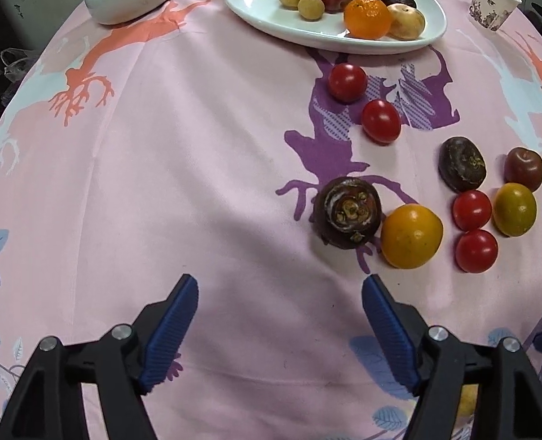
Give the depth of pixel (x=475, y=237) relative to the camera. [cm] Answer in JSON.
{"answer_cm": 14.1}
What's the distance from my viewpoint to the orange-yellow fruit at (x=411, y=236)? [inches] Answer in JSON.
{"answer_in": 5.4}
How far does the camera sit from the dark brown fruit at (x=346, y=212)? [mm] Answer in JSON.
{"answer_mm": 154}
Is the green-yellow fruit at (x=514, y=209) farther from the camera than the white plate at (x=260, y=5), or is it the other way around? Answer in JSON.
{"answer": "white plate"}
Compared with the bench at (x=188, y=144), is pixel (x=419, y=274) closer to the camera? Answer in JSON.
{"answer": true}
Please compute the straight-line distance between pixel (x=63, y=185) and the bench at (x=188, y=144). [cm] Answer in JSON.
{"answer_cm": 12.0}
